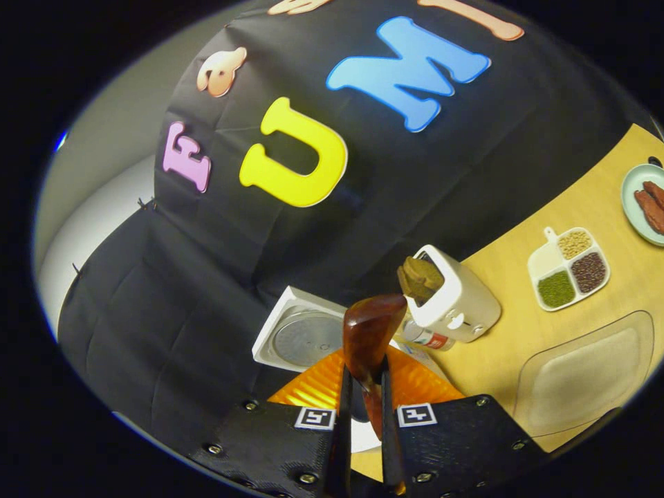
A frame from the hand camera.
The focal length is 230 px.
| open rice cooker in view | No. |
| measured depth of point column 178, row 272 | 84.1 centimeters. |
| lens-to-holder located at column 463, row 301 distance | 31.0 centimeters. |
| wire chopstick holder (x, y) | No wire chopstick holder in view. |
